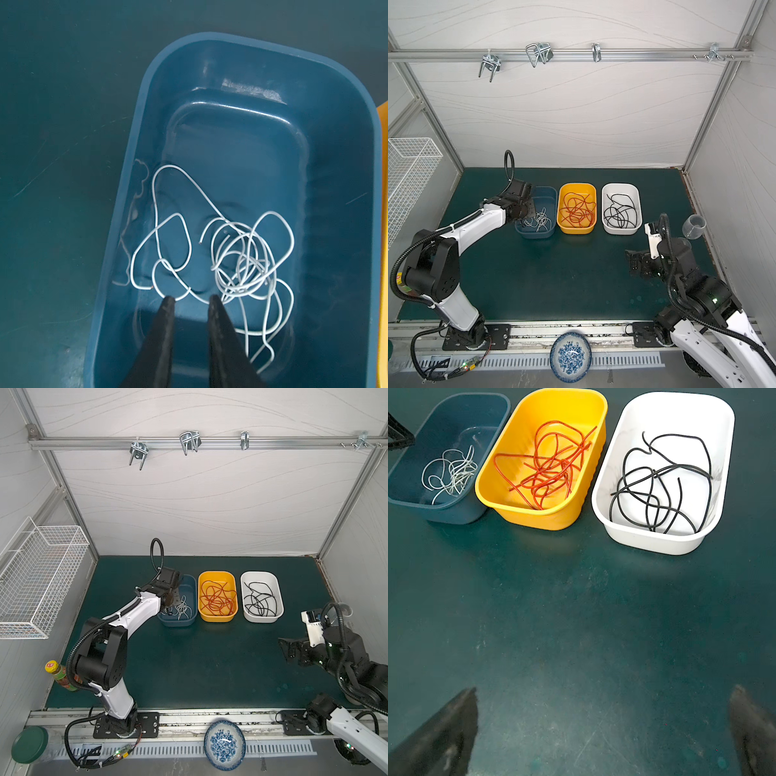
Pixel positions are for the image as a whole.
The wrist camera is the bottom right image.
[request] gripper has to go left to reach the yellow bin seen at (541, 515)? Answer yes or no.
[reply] Yes.
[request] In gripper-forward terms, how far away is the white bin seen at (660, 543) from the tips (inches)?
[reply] 9.1 in more.
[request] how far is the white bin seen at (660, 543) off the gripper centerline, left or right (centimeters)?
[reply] Probably 7.5 cm to the right.
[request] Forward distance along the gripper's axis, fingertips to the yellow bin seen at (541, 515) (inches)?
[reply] 10.6 in along the approach axis.
